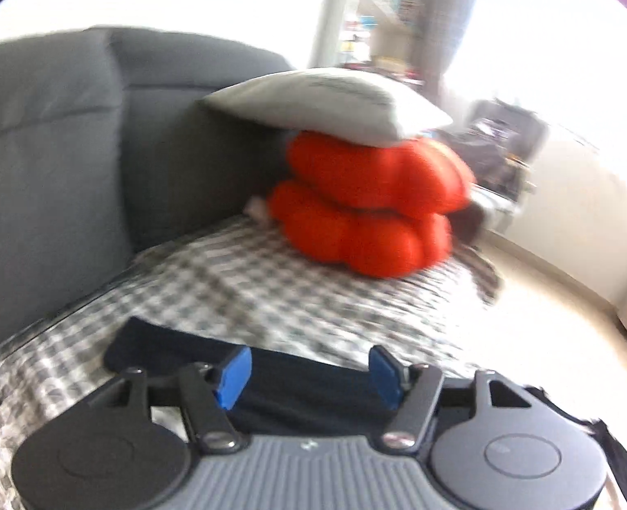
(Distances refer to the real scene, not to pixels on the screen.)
d(point (263, 239), point (228, 81)) = 0.355 m
closest to lens, point (228, 81) or point (170, 117) = Point (170, 117)
depth at point (507, 160) = 1.253 m
